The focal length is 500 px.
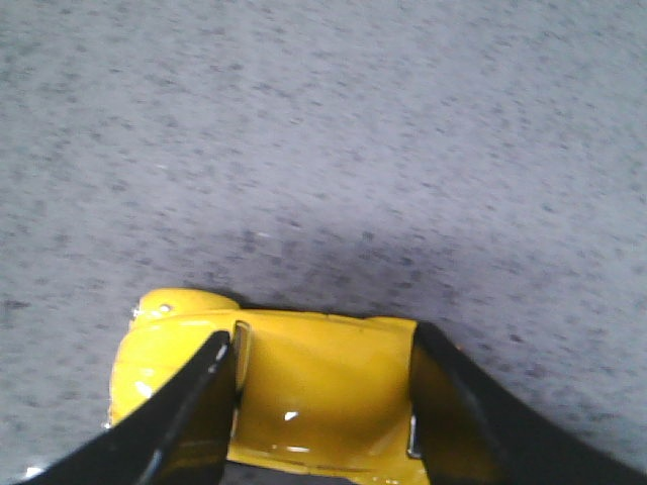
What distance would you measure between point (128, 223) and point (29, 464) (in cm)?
7.6

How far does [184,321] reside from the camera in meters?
0.127

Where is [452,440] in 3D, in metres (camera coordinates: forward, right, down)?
(0.074, 0.019, 0.031)

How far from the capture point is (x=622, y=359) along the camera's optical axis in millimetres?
166

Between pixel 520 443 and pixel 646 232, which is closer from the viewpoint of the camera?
pixel 520 443

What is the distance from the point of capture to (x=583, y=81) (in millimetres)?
198

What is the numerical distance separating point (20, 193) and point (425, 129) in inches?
5.65

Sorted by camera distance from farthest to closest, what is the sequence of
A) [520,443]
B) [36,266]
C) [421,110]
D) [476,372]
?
1. [421,110]
2. [36,266]
3. [476,372]
4. [520,443]

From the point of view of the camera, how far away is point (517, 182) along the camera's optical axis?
0.183 meters

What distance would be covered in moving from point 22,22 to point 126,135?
64mm

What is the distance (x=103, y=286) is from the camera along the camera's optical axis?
6.34 inches

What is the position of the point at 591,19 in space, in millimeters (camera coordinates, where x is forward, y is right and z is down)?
(208, 112, -87)

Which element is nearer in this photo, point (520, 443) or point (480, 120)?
point (520, 443)

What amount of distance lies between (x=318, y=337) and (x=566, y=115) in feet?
0.465

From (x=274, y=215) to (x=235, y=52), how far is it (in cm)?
6.8

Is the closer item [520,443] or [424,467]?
[520,443]

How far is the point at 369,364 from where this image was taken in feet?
0.358

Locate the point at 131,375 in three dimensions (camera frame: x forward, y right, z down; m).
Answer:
(0.124, -0.047, 0.036)

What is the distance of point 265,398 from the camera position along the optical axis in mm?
108

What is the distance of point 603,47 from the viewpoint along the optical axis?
20.3cm

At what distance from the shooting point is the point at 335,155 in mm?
181

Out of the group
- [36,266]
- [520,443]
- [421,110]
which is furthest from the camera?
[421,110]

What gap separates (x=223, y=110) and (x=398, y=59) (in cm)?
7.1
